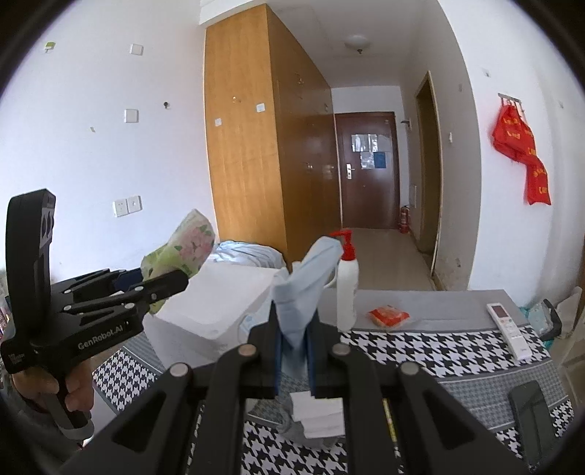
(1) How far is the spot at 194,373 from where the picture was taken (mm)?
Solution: Approx. 65 mm
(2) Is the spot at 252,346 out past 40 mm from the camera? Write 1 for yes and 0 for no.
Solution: 1
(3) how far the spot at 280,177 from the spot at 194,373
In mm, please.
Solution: Approx. 1396 mm
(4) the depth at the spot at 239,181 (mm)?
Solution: Approx. 1460 mm
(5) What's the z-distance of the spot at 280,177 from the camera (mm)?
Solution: Approx. 1371 mm
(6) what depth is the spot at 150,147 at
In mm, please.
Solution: Approx. 998 mm
